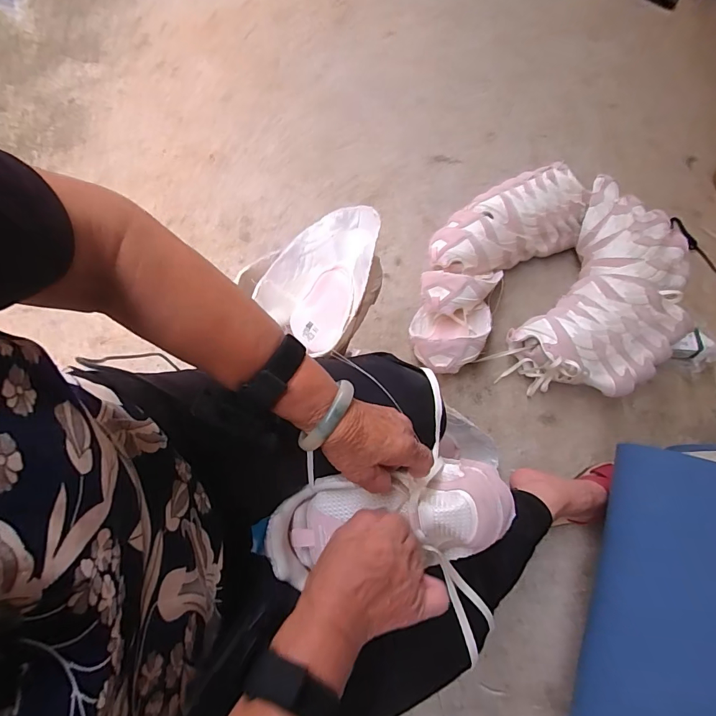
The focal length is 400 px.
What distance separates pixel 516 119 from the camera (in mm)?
1084

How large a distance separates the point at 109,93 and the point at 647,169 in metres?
1.448

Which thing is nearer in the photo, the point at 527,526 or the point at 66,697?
the point at 66,697

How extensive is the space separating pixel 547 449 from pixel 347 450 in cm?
60.9

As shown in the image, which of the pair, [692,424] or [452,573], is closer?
[452,573]

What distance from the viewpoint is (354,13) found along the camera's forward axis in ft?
4.117

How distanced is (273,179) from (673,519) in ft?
3.411

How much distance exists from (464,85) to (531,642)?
132.4 centimetres

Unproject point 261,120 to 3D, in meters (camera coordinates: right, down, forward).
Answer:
(-0.251, -0.621, 1.055)

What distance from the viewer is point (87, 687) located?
187 millimetres

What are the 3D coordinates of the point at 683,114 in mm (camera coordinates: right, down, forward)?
(914, -683, 1134)

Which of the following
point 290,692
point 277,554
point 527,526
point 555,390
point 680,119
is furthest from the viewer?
point 680,119

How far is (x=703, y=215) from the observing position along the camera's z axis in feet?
3.326

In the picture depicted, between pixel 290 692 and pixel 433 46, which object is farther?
pixel 433 46

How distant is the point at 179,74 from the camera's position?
1.142 meters

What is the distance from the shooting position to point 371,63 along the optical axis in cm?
116.0

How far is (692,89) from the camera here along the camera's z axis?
1182 millimetres

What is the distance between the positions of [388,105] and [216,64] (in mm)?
518

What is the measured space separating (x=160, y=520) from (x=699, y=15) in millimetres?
2033

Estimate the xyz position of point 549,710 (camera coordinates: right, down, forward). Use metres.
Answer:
(0.316, 0.581, 0.665)

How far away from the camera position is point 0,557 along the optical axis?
0.160 meters

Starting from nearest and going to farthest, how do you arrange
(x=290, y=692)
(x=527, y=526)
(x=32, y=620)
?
(x=32, y=620) < (x=290, y=692) < (x=527, y=526)

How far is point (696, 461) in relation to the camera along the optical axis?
57.0 centimetres
